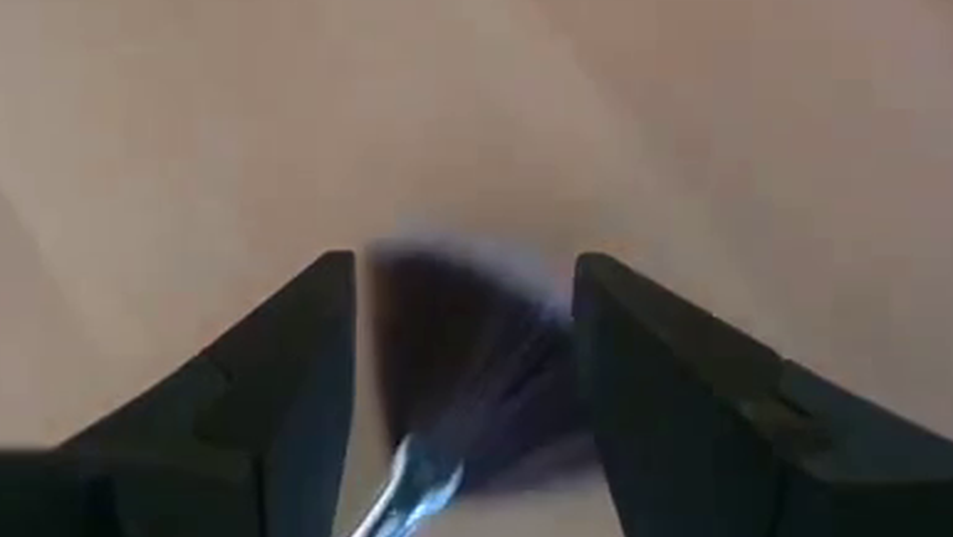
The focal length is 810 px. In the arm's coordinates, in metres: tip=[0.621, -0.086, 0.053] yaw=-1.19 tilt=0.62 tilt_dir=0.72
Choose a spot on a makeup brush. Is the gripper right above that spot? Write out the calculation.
Makeup brush: at (486, 424)
Going straight down, the gripper lands at: (475, 308)
Offset right in the picture ≈ 0.002 m
Offset up in the picture ≈ -0.015 m
Picture right, in the arm's axes = (cos(yaw), sin(yaw)) = (cos(-1.19), sin(-1.19)) = (0.372, -0.928)
Picture up, in the arm's axes = (-sin(yaw), cos(yaw)) = (0.928, 0.372)
Move = offset right × picture right + offset up × picture up = 0.002 × (0.372, -0.928) + (-0.015) × (0.928, 0.372) = (-0.013, -0.007) m
Target = tip + move = (0.621, -0.086) + (-0.013, -0.007) = (0.608, -0.093) m
Distance to move = √((-0.013)² + (-0.007)²) = 0.015 m
Lined up (within 0.02 m)? 0.015 < 0.02, so yes
